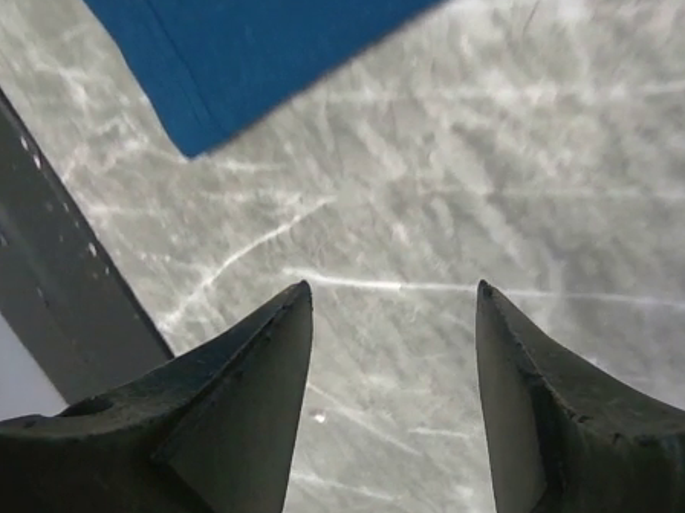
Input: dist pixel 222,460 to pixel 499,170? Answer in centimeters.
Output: Straight line: 14.9 centimeters.
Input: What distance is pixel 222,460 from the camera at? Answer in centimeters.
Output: It's roughly 8.6 centimeters from the lens.
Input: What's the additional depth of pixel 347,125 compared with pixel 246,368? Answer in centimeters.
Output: The gap is 12.8 centimeters.
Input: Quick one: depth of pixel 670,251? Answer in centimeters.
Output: It's 18.6 centimeters away.
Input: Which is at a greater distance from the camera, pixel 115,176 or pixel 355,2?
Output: Pixel 115,176, I'd say.
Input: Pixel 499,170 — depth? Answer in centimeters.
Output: Roughly 20.4 centimeters.
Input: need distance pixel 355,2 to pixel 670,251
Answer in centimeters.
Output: 13.4 centimeters or so.
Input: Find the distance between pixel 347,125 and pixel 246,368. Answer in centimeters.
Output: About 14.5 centimeters apart.
